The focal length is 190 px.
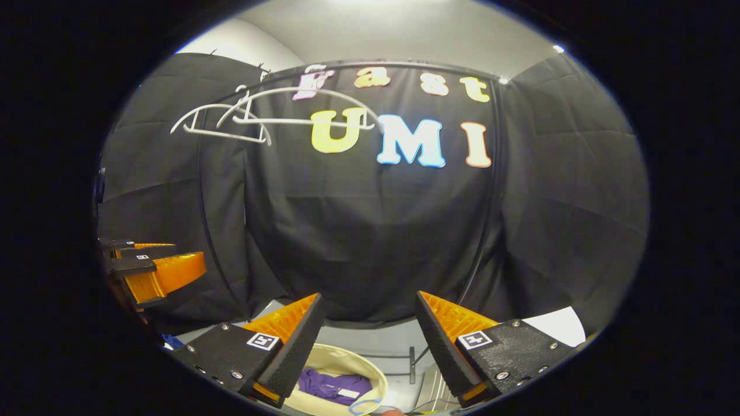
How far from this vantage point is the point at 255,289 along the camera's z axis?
2.840ft

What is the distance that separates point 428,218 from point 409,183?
0.670 feet

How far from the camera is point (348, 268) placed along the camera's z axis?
890 mm

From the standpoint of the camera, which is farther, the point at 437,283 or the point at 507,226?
the point at 437,283

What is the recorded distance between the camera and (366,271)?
2.944 ft

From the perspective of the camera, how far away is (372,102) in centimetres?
89.0

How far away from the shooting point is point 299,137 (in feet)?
3.002

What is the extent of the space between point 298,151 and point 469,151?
2.917 feet

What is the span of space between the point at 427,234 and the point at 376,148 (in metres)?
0.536

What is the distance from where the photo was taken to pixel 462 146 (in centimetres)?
82.8

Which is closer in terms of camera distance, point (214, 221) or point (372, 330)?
point (214, 221)

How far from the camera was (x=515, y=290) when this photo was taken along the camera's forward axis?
645 millimetres

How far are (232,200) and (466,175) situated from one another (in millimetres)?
1268

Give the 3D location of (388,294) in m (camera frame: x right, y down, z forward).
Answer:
(0.101, 0.550, 0.948)

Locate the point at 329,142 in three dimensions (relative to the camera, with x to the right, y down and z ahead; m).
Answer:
(-0.210, -0.384, 0.900)

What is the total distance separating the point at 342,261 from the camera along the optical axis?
2.902 ft

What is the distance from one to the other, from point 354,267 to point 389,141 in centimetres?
72.5

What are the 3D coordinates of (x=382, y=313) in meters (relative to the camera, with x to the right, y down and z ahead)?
(0.075, 0.729, 0.982)

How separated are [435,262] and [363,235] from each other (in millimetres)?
438

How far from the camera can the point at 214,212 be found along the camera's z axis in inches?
28.90

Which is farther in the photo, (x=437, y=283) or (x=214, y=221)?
(x=437, y=283)
